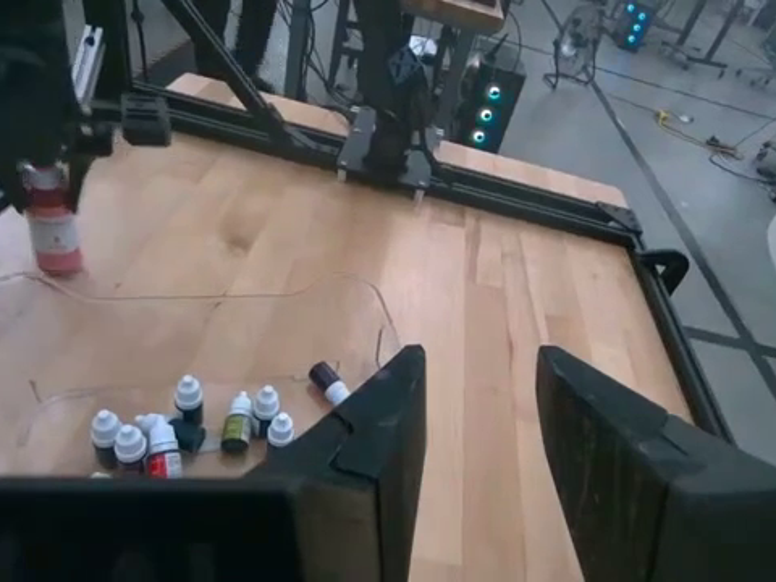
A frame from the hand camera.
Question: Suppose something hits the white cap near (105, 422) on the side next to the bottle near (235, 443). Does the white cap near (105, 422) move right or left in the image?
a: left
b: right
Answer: a: left

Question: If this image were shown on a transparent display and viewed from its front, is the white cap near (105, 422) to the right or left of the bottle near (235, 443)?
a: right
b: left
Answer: b: left

